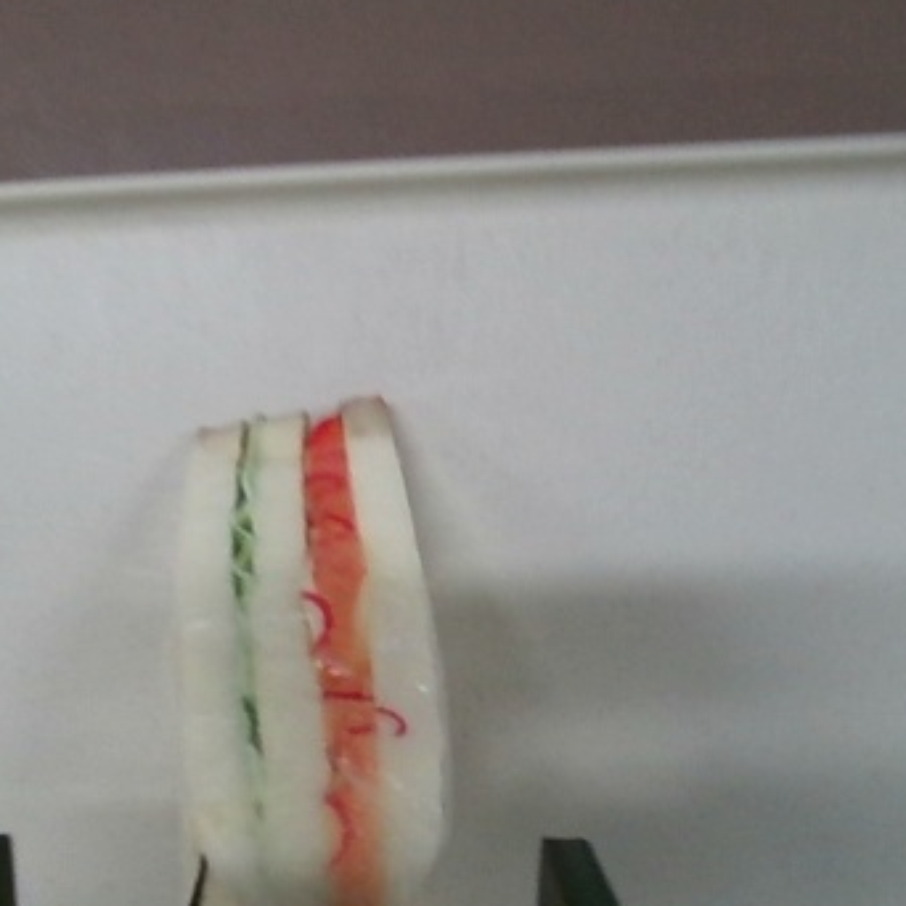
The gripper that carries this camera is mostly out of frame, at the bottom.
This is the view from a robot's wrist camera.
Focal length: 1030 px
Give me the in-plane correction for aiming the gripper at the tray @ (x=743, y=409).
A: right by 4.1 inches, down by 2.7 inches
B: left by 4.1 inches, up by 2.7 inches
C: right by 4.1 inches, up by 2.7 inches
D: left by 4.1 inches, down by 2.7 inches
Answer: C
